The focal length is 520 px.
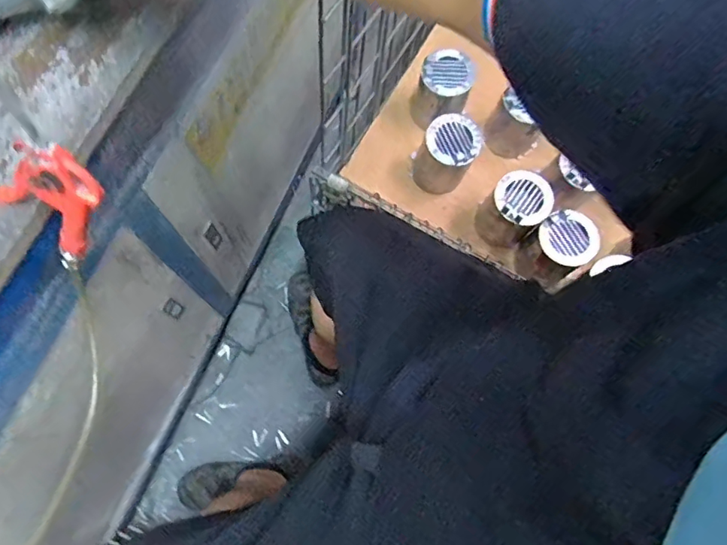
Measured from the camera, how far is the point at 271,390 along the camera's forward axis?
1182mm

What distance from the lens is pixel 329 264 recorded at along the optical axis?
73.9cm

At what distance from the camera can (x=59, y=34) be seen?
45.8 cm

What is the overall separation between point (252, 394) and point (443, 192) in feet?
2.08

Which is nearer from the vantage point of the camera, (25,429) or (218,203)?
(25,429)

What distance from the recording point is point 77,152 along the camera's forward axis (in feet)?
1.34

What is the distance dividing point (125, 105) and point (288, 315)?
0.80m

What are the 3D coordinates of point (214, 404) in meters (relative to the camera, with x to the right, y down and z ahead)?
(-0.342, 0.304, 1.156)

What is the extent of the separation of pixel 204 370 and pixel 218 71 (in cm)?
73.3

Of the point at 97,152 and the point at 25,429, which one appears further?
the point at 25,429

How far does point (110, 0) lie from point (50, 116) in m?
0.12

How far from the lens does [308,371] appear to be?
3.884 feet

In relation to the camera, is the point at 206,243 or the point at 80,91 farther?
the point at 206,243

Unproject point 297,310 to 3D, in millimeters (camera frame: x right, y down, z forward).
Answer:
(-151, 86, 1156)

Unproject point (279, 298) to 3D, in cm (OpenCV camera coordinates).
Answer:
(-20.1, 6.2, 121.3)

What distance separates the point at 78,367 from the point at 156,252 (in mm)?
174

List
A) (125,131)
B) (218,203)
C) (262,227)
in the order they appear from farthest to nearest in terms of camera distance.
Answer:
(262,227), (218,203), (125,131)

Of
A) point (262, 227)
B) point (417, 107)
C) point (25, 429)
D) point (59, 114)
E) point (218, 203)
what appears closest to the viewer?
point (59, 114)

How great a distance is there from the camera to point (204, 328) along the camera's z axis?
0.98 m

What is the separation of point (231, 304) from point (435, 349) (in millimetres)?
624

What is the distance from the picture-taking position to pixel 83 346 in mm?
572

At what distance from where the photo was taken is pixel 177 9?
1.530 feet

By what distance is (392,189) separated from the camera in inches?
36.34
